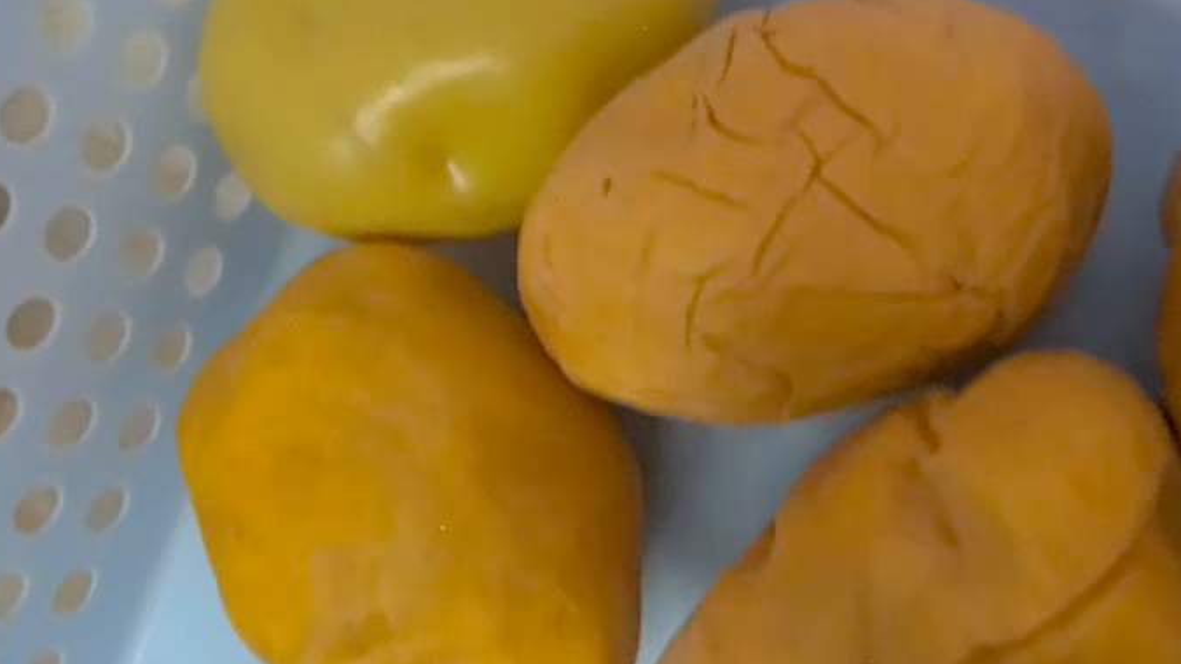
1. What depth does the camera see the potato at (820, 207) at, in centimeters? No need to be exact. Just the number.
16
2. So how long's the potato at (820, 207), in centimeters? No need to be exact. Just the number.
9
